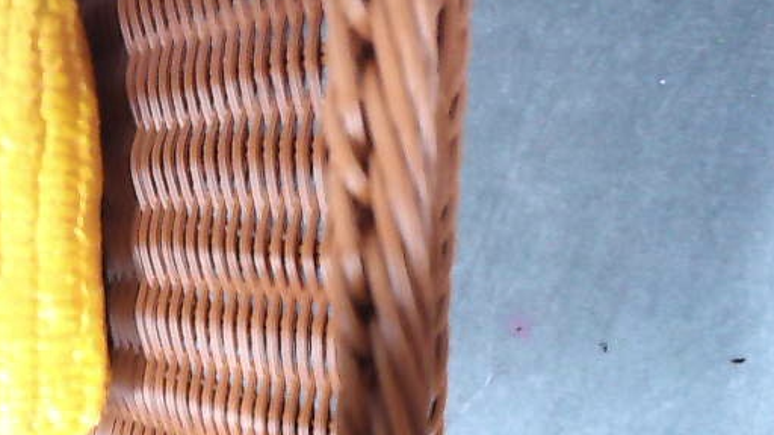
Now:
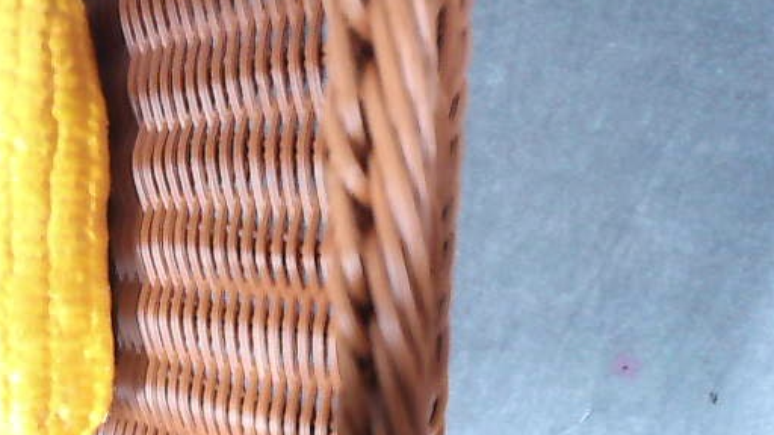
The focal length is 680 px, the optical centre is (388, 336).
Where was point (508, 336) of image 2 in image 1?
hidden
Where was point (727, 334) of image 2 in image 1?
[609, 284]
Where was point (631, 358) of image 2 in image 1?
[523, 319]
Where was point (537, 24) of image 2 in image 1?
hidden
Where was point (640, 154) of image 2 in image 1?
[504, 121]
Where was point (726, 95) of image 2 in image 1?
[576, 53]
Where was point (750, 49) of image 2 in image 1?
[593, 5]
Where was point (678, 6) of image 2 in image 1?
out of view
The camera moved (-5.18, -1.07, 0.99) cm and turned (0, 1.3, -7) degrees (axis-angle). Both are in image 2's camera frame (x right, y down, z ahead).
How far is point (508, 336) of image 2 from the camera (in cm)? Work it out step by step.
In image 1: hidden, so can't triangulate
Estimated depth ≈ 31.1 cm
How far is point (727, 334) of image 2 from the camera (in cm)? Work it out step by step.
In image 1: (609, 284)
Lens distortion: small
Without the rotation = (609, 284) rotated by (0, -1.3, 7) degrees = (597, 311)
Parallax in x = 597 - 727 = -130 px
Pixels from centre = 597 - 388 = 209 px
Depth = (focal length * move right - pixels from centre * move ahead) / parallax = (680 * (-5.18) - 209 * 0.99) / (-130) = (-3522.4 - 206.91) / (-130) = -3729.31 / (-130) = 28.7 cm
